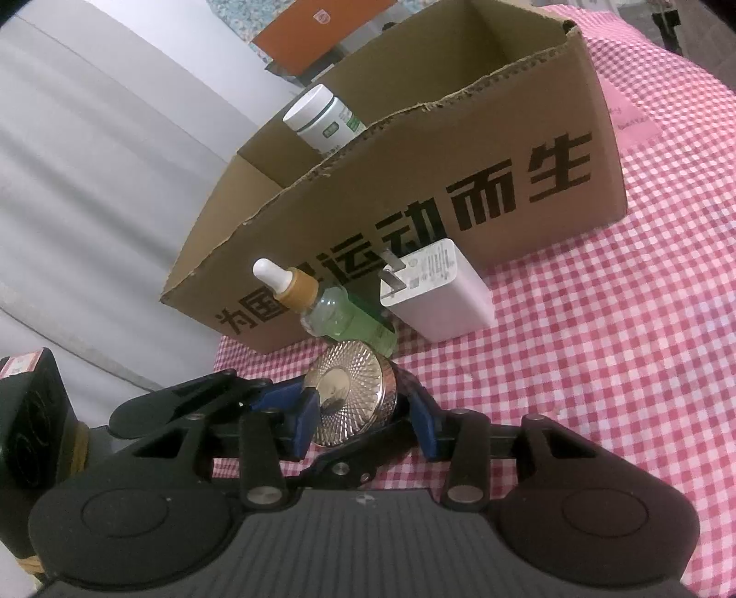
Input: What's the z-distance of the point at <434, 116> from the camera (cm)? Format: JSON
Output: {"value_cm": 11.1}
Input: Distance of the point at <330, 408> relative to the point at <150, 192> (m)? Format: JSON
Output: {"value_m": 1.303}
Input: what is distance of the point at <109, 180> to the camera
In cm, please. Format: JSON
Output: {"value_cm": 91.9}
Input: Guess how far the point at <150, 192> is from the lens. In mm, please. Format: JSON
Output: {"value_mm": 1053}
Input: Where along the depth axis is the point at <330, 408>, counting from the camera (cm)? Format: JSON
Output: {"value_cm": 14.2}
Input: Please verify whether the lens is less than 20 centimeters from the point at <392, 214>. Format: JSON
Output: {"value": true}
